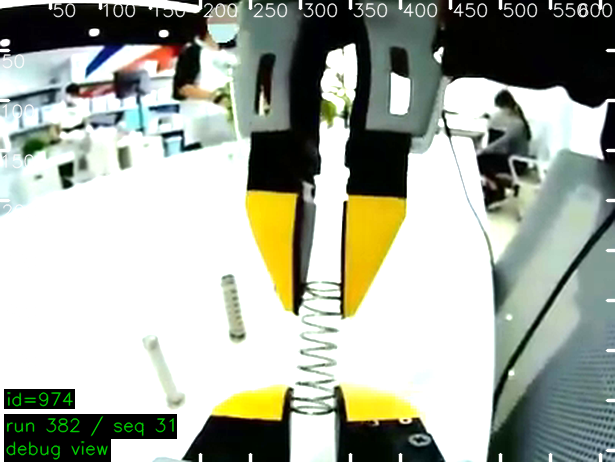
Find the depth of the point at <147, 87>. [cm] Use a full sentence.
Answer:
The image puts the point at <147, 87> at a depth of 358.5 cm.
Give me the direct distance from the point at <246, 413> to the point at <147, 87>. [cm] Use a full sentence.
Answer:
The direct distance between the point at <246, 413> and the point at <147, 87> works out to 452.2 cm.
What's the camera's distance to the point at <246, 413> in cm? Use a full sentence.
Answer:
In this image, the depth of the point at <246, 413> is roughly 8.2 cm.
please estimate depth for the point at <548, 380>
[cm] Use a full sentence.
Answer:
From the lens, the point at <548, 380> is about 14.4 cm away.
